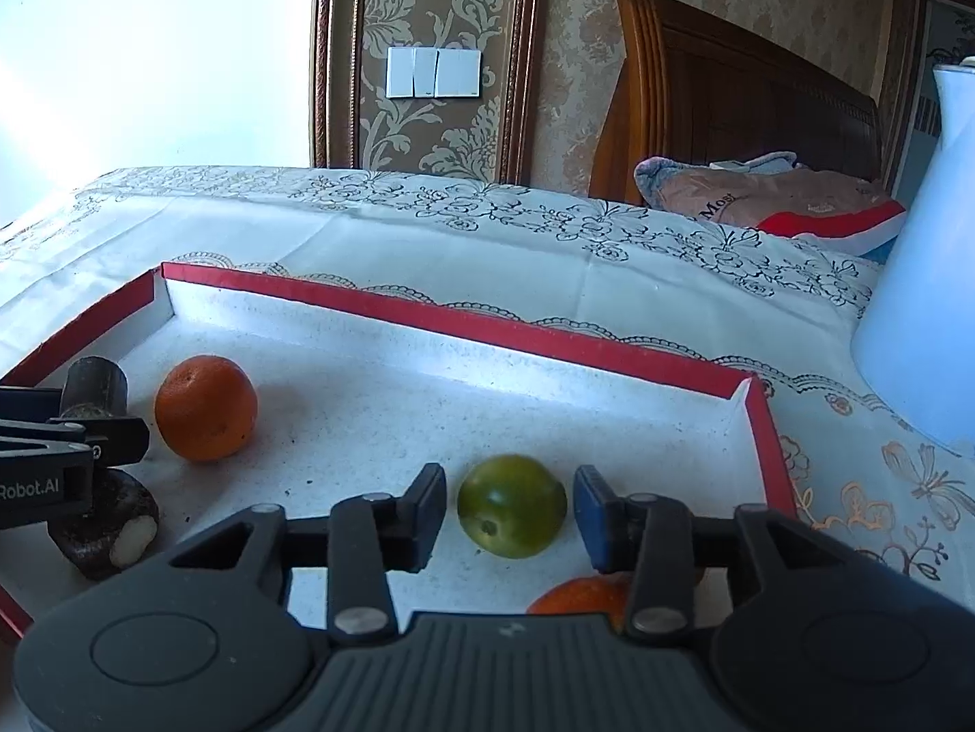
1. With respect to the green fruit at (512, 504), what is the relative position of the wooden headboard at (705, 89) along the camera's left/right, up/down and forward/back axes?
Right: 472 mm, up: 671 mm and forward: 896 mm.
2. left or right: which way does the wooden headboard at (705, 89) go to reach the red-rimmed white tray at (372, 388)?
Left.
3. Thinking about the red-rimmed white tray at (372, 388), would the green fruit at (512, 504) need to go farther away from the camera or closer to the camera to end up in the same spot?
Farther.
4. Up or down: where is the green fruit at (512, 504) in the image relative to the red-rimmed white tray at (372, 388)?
Down.
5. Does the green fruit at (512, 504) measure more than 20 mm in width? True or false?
True.
